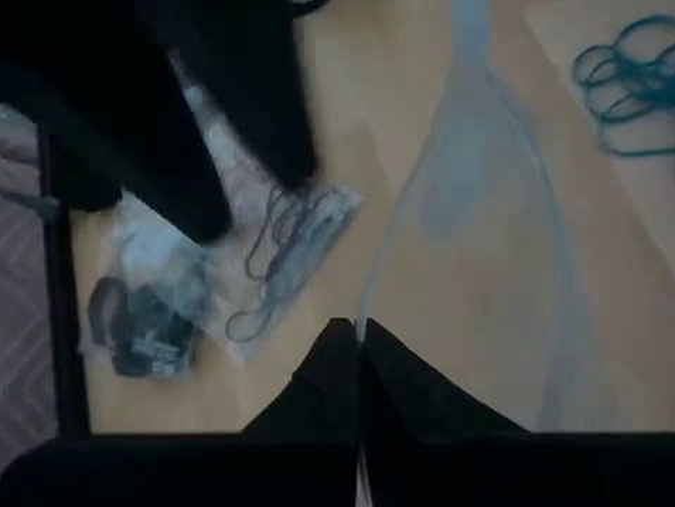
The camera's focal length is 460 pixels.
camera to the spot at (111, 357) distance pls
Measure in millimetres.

About 392 mm.

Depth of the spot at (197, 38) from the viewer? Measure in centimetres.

Maybe 7.9 cm.

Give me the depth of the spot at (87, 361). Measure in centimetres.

Maybe 43.6 cm.

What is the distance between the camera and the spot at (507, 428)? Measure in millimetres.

The spot at (507, 428) sits about 62 mm away.

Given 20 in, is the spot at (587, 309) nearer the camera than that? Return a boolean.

true

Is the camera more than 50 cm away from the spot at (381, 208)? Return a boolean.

false

